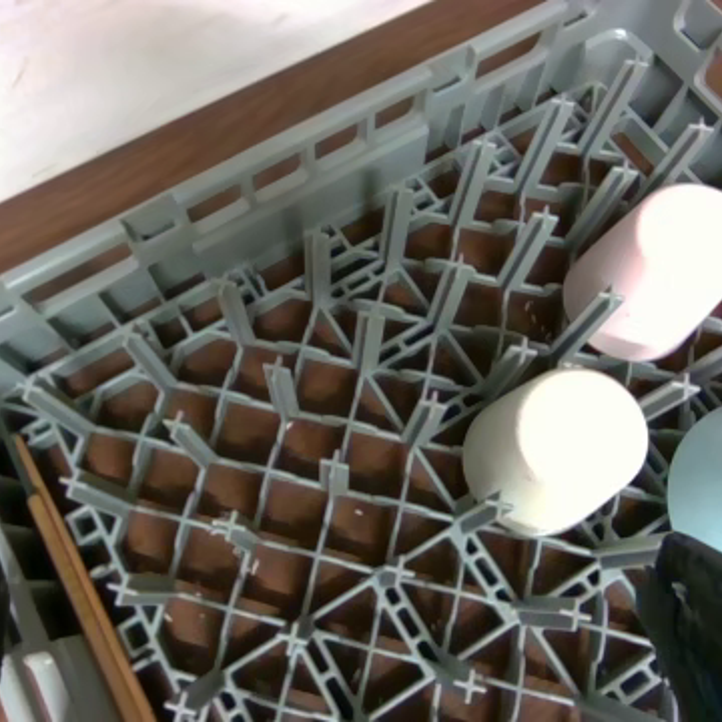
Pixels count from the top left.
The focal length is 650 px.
Query: Would moving the pink cup at [674, 251] leftward in the camera view bring it horizontally closer to the white cup at [554, 442]?
(A) no (B) yes
Result: B
Query: Pushing the white cup at [554, 442] away from the pink cup at [674, 251]: right or left, camera view?
(A) left (B) right
Result: A
